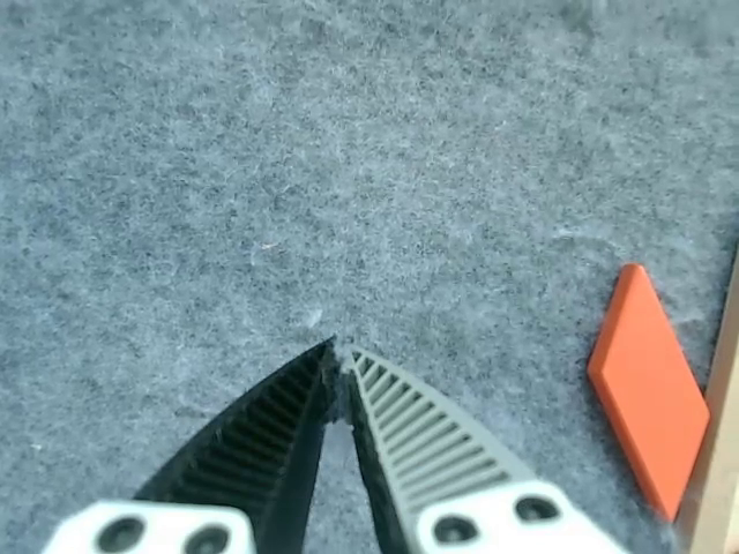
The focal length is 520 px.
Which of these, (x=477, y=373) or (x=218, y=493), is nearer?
(x=218, y=493)

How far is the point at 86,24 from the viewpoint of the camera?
0.16m

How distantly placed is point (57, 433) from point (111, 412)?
0.02 meters

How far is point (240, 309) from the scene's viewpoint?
0.509 feet

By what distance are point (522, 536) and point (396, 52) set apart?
136 millimetres

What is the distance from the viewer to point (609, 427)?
0.16m

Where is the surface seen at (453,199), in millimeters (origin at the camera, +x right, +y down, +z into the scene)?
(25, -24, 157)

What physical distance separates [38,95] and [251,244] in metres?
0.08

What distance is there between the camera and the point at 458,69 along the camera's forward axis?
0.519ft

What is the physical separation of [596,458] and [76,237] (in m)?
0.17

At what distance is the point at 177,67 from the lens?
157 millimetres

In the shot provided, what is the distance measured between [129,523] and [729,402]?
6.18 inches

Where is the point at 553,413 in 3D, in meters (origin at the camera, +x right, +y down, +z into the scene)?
(0.055, 0.041, 0.156)

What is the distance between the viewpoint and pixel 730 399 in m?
0.15

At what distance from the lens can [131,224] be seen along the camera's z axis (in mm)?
156

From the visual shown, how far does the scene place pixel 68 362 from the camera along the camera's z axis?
155 millimetres

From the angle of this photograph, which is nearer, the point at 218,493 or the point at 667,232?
the point at 218,493

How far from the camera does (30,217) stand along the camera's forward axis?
15.6 cm

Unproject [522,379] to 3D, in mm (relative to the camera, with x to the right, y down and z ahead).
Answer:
(46, 30, 157)

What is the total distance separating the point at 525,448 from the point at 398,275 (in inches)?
2.52

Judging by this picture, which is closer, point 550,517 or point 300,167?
point 550,517
